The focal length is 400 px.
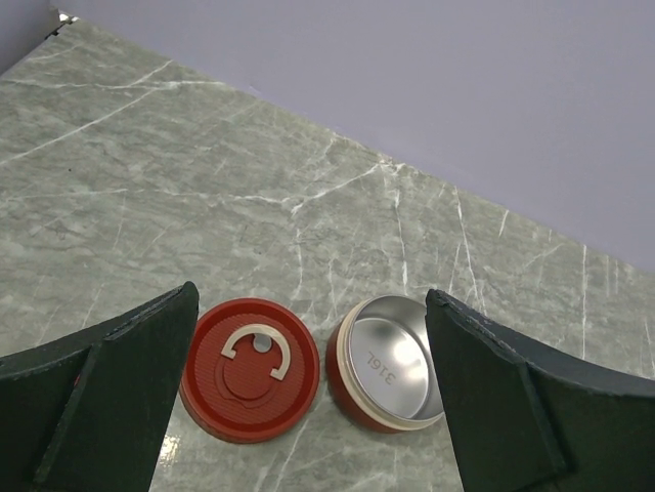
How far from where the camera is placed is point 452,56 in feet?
1.49

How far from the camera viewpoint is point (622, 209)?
57.3cm

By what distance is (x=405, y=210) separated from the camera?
51.5 centimetres

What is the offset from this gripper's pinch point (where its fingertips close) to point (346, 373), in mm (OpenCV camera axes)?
(22, 83, 175)

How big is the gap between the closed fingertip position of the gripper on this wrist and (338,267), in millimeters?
282

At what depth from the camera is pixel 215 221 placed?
40.3 centimetres

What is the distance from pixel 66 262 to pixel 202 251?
0.11m

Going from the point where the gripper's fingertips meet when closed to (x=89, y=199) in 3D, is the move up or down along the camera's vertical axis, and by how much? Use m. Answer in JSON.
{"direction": "up", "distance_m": 0.063}

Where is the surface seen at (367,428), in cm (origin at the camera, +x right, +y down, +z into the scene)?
(3.7, 15.8, 35.0)

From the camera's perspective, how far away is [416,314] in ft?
1.24

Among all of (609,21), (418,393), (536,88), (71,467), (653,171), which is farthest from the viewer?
(653,171)

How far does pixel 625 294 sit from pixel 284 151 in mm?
549

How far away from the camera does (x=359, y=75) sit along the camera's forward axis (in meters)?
0.49

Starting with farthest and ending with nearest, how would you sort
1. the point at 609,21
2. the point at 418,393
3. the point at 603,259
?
1. the point at 603,259
2. the point at 609,21
3. the point at 418,393

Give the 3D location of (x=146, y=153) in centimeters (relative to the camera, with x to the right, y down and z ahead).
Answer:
(-18.7, -9.9, 41.6)

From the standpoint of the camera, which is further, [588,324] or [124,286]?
[588,324]

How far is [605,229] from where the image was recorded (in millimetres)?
605

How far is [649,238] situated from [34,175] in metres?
0.80

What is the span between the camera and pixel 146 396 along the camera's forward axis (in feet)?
0.36

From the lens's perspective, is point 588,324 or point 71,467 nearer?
point 71,467

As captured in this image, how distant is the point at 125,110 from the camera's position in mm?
435

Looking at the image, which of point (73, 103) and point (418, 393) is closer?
point (418, 393)

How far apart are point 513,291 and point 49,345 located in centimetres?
51.9

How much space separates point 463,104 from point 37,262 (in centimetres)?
48.0

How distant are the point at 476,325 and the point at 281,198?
1.198ft

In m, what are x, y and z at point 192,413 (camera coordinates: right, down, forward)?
(-0.100, 0.123, 0.298)

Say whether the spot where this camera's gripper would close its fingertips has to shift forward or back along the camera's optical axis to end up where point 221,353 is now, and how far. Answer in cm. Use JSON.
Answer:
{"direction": "forward", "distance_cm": 17.3}
